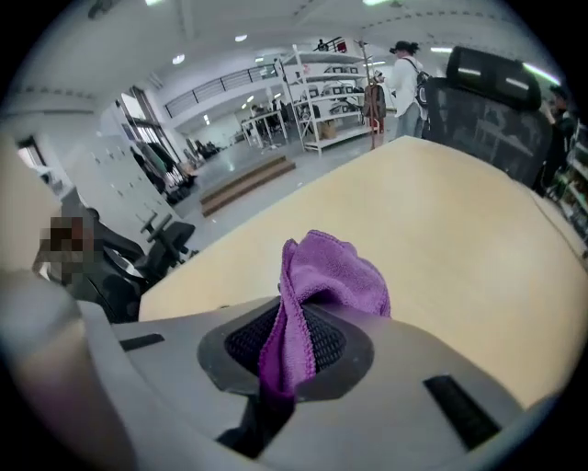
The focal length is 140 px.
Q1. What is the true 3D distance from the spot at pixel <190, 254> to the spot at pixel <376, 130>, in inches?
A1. Roughly 174.9 inches

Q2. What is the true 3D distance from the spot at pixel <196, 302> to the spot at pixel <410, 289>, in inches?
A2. Roughly 11.4 inches

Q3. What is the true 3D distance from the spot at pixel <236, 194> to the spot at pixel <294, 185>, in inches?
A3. Roughly 39.0 inches

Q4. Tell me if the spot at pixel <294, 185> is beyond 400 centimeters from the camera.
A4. No

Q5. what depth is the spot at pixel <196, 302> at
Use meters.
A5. Roughly 0.184 meters

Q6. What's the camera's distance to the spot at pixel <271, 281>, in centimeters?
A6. Roughly 17.6 centimeters

